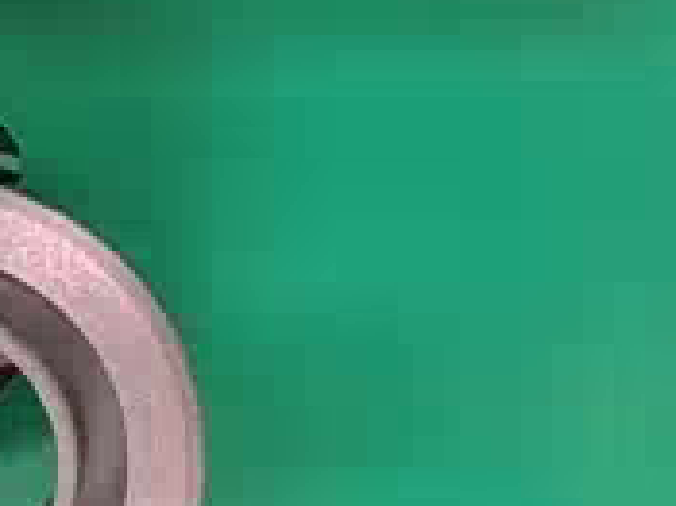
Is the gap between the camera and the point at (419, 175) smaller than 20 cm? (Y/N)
N
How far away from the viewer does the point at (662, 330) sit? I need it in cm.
35.3
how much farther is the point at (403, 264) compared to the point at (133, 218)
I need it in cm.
4.7
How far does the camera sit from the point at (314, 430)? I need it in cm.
27.4
